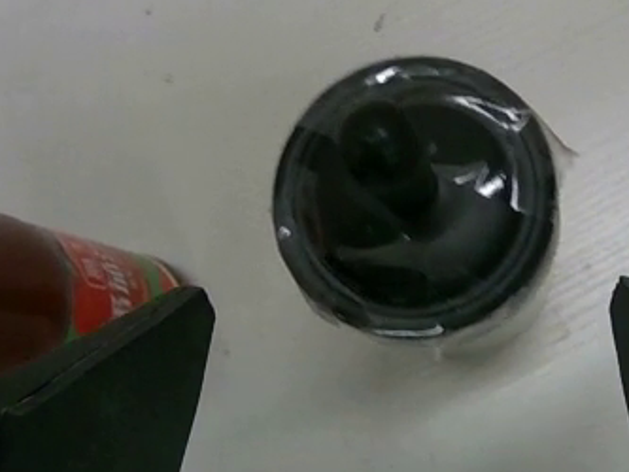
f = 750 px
far object point [386, 74] vs point [127, 346]: point [386, 74]
point [127, 225] distance from lens (mm): 296
line length point [223, 246] to point [509, 378] (mm): 114
point [176, 318] camera distance (mm): 137
